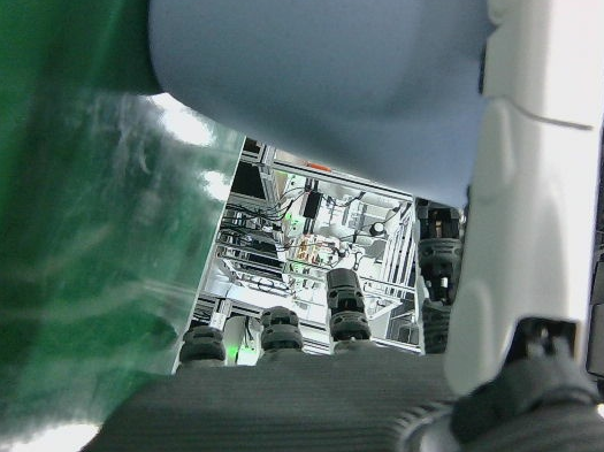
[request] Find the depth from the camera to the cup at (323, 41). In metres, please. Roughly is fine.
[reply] 0.10 m
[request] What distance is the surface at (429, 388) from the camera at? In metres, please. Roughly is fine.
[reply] 0.08 m
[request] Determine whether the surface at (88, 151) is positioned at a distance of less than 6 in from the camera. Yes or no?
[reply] Yes
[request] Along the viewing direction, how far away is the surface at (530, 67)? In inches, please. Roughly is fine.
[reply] 3 in
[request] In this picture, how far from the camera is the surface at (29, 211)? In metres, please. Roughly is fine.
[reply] 0.09 m
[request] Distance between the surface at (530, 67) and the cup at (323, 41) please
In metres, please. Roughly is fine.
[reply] 0.04 m
